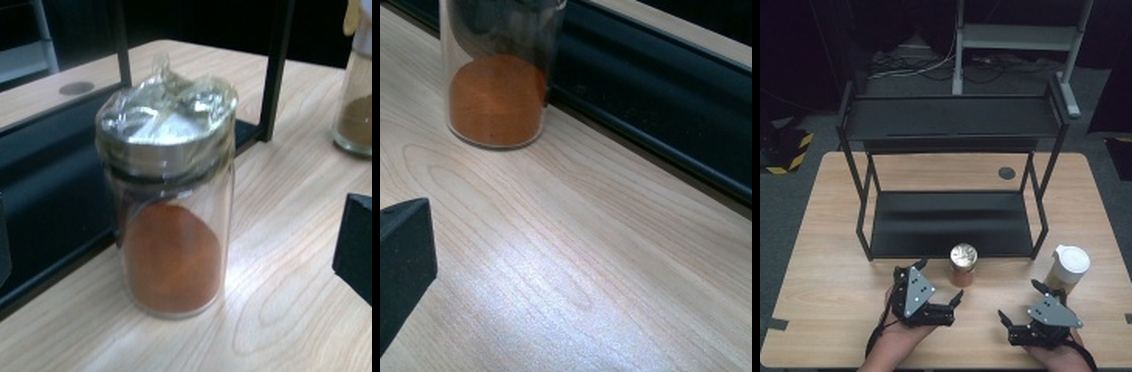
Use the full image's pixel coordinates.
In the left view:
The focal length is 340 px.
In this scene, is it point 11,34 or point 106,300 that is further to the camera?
point 11,34

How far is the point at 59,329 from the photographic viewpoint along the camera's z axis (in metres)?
0.169

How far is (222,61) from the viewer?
0.517 m

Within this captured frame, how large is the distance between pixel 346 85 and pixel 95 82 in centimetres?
29.7

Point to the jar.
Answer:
(167, 202)

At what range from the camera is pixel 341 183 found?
0.900 feet

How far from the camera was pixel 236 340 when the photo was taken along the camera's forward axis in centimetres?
17.0

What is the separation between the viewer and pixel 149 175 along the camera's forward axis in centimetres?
12.9

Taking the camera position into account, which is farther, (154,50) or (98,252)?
(154,50)

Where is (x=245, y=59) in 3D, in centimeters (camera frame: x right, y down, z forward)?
(8.7, -18.9, 52.2)

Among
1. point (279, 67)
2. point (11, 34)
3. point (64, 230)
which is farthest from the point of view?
point (11, 34)

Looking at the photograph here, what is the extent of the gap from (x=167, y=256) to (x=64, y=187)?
12.8 cm

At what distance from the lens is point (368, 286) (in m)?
0.088

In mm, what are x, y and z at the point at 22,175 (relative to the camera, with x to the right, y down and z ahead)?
(-131, -8, 254)

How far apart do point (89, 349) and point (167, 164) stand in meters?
0.104

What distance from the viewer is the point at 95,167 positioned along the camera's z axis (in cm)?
26.5

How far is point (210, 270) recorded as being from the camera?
0.167 m

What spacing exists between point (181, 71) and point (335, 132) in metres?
0.244
